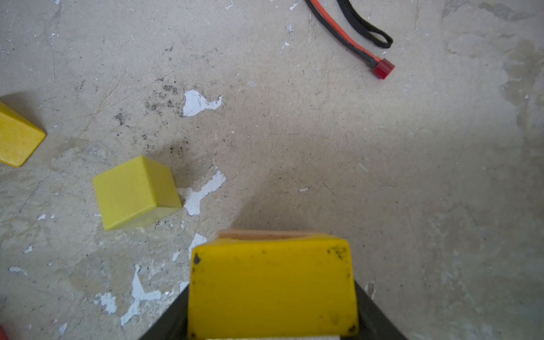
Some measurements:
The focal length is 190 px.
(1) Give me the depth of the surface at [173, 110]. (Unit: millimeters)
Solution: 147mm
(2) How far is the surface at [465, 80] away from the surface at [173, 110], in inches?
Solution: 8.9in
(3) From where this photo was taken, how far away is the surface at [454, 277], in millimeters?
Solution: 120mm
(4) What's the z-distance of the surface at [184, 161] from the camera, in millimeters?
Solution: 138mm
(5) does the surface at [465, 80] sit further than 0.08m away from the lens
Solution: Yes
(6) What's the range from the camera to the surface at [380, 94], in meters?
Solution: 0.146m
